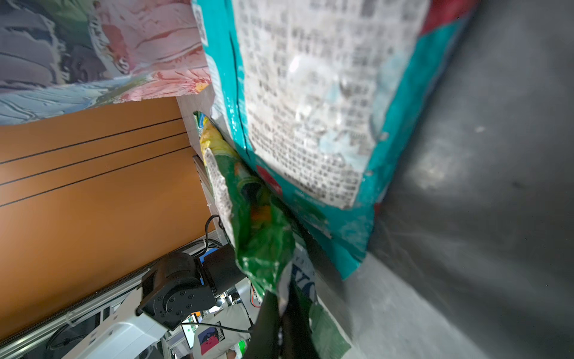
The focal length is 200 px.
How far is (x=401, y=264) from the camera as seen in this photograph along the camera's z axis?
80mm

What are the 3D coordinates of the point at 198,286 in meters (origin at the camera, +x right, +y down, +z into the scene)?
(-0.118, 0.149, 0.290)

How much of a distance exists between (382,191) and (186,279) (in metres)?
0.30

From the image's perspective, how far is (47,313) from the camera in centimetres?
51.8

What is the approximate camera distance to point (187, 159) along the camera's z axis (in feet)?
1.82

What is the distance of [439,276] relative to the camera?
0.07m

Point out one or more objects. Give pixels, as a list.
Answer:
- green packet [261,229]

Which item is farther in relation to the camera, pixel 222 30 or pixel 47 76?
pixel 47 76

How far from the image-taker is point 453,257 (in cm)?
6.2

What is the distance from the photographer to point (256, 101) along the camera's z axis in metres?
0.07

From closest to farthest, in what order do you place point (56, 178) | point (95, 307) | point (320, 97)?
point (320, 97) → point (56, 178) → point (95, 307)

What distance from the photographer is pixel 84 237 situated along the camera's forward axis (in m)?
0.49

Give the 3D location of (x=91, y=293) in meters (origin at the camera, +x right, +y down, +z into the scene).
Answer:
(-0.528, 0.308, 0.562)

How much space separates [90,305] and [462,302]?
0.81 m

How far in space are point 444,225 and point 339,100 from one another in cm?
5.0

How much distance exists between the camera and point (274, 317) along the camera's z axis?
7.1 centimetres

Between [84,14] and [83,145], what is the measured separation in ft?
1.49

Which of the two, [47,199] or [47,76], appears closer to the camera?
[47,76]
